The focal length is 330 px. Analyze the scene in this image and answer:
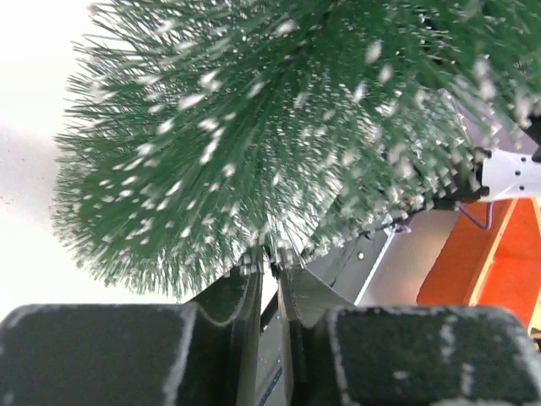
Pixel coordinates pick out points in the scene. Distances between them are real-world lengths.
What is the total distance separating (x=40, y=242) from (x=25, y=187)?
4.5 cm

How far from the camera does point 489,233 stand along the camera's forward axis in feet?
1.888

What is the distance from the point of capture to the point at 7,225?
0.820ft

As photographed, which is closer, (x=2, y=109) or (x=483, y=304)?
(x=2, y=109)

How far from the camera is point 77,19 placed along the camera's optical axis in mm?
276

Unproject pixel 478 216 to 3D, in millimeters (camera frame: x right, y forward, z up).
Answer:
(384, 614, -21)

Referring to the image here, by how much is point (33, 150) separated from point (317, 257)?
0.336 m

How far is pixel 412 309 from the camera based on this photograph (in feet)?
0.112

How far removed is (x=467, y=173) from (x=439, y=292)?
9.51 inches

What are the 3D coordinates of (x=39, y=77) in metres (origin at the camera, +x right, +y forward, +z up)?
(-0.187, 0.261, 0.102)

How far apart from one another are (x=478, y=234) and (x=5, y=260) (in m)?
0.669

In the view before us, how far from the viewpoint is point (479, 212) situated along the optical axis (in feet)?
2.030

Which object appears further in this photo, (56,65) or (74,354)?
(56,65)

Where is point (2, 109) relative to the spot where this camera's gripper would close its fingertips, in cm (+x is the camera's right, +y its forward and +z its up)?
(-20.3, 9.8, 9.0)

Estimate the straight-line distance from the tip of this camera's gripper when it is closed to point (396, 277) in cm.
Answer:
47.9

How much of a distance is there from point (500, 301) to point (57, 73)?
87.8 cm

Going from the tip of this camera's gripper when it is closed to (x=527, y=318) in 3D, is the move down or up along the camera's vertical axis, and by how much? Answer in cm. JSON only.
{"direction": "down", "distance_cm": 21.4}

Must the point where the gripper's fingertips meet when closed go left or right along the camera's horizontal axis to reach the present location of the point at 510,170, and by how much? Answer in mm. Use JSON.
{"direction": "right", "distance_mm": 292}

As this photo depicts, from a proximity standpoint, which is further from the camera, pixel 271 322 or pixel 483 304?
pixel 483 304

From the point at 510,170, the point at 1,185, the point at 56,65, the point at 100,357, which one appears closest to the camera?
the point at 100,357

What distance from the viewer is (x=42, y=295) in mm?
264

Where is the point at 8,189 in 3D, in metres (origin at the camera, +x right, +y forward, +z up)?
(-0.203, 0.250, 0.013)

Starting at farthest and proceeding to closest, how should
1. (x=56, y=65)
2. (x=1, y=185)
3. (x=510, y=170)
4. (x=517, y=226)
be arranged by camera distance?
(x=517, y=226), (x=510, y=170), (x=56, y=65), (x=1, y=185)

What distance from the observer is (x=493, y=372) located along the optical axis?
0.099 feet

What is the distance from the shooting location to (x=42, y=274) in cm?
26.4

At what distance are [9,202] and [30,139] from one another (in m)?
0.051

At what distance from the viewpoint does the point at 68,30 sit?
273 millimetres
